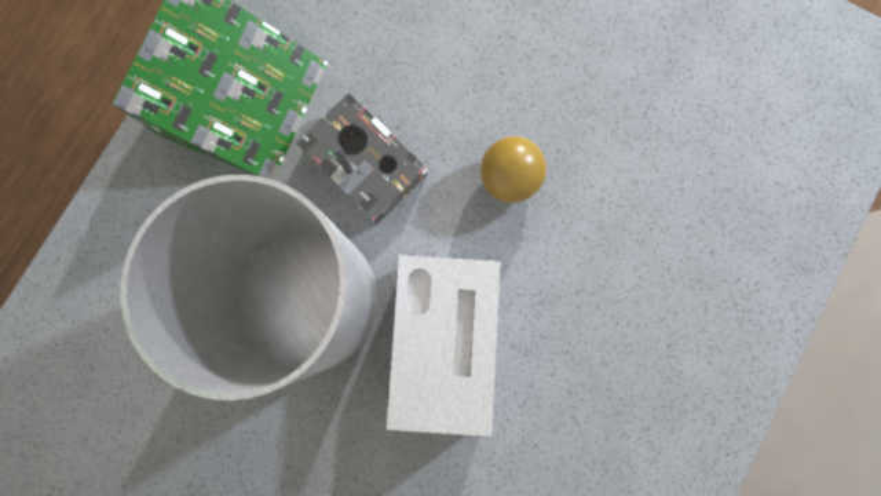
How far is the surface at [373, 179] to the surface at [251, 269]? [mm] 145
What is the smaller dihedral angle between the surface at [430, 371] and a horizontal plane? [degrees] 0
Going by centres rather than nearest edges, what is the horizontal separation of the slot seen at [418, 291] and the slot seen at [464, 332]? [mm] 50
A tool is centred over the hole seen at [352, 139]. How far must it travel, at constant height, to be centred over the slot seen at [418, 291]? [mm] 157
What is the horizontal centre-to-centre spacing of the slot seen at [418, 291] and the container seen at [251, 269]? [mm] 109
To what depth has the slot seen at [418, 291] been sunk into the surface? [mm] 11
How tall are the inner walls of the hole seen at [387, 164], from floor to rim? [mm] 13
